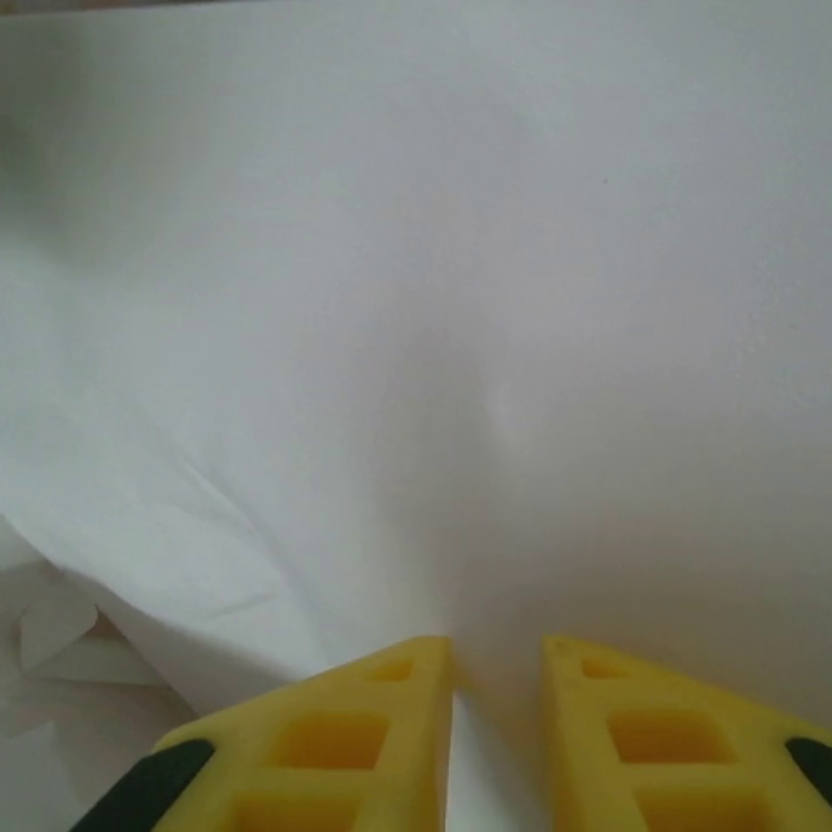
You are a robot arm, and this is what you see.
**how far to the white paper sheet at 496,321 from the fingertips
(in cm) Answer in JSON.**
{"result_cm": 5}

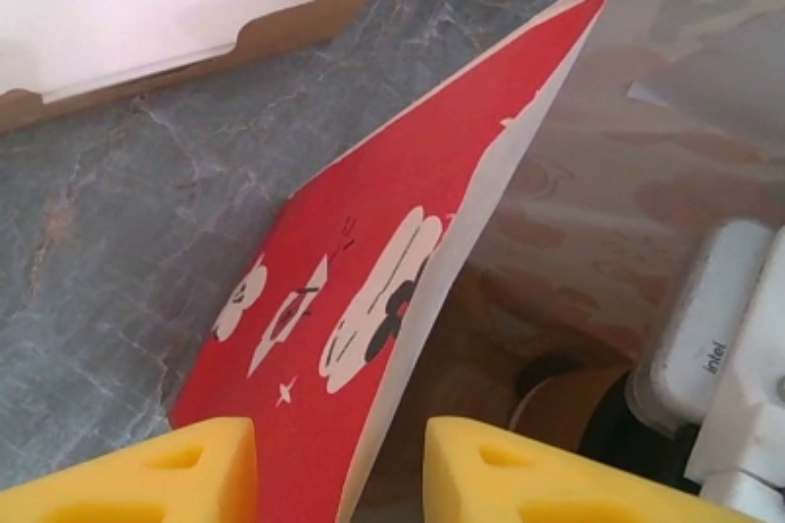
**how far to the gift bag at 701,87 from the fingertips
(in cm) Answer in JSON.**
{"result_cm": 10}

